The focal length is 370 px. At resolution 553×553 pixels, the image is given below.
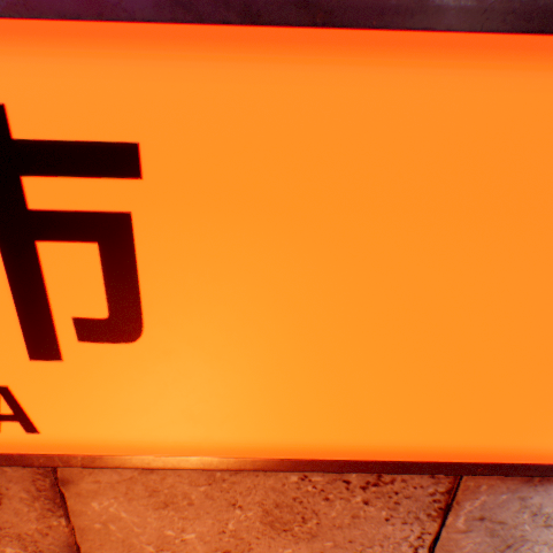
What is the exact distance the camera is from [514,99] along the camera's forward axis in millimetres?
1079

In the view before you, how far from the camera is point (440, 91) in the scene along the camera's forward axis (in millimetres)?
1058

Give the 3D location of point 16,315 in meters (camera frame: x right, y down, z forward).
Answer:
(-0.91, 0.14, 1.22)

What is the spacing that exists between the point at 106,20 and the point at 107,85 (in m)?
0.15

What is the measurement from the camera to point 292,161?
1096 millimetres

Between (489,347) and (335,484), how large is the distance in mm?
1031

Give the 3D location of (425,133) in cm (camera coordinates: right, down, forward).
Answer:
(42, -40, 110)

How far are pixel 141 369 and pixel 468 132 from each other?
1.30 metres

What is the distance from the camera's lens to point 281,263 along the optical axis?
1209 mm

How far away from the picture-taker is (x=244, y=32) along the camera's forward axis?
3.20 feet

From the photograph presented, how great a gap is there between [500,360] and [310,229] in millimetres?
883

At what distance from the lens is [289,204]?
1.14 metres

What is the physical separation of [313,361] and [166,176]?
2.66 ft

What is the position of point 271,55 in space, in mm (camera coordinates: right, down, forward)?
(-16, -572, 997)

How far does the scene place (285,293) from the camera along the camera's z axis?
4.10 feet

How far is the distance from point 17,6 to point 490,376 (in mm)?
1863

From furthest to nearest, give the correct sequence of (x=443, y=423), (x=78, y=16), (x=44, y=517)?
(x=44, y=517) > (x=443, y=423) > (x=78, y=16)

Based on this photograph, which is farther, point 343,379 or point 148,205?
point 343,379

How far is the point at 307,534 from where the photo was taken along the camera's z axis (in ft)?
6.45

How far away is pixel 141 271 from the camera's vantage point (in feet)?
3.90

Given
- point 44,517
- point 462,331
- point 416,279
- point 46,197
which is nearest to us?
point 46,197

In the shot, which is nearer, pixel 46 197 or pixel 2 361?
pixel 46 197

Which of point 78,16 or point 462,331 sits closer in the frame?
point 78,16
